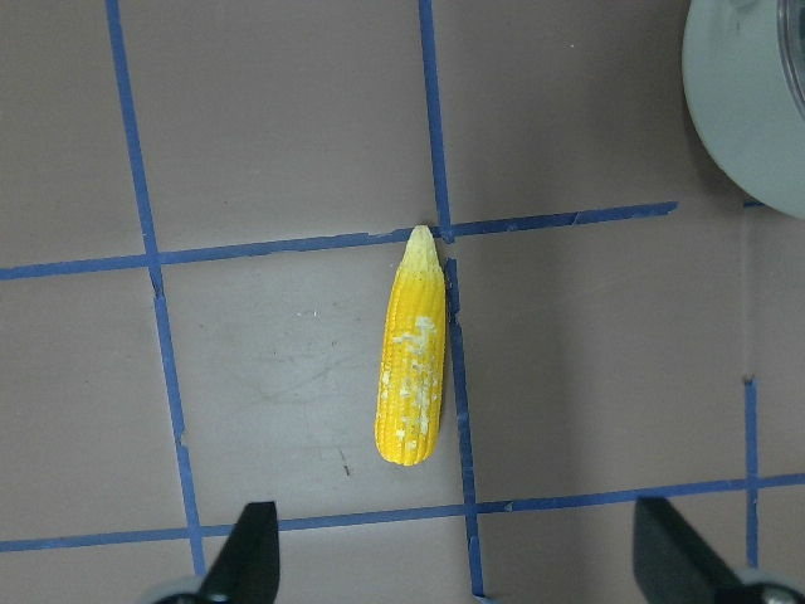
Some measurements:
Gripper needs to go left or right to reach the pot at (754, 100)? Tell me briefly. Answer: The pot at (754, 100)? right.
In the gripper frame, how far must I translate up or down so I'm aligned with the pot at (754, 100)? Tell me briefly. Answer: Estimate: 16.1 centimetres up.
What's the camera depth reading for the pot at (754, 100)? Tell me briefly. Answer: Maybe 35.7 centimetres.
